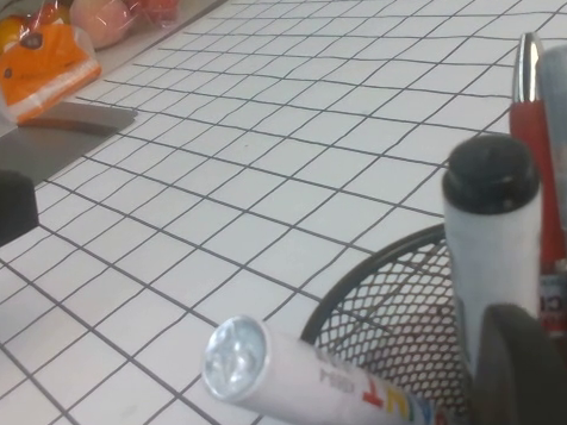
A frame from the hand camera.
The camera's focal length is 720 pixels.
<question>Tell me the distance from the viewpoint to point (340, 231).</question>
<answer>Point (340, 231) sits about 39.8 centimetres away.</answer>
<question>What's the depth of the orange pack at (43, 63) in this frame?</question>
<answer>82.1 centimetres from the camera.</answer>
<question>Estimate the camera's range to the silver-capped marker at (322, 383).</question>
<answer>Close to 12.7 centimetres.</answer>
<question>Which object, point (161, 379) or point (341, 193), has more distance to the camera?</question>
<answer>That's point (341, 193).</answer>
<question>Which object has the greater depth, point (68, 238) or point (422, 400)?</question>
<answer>Looks like point (68, 238).</answer>
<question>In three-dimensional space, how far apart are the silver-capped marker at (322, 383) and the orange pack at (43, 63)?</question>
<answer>I'd say 77.4 centimetres.</answer>
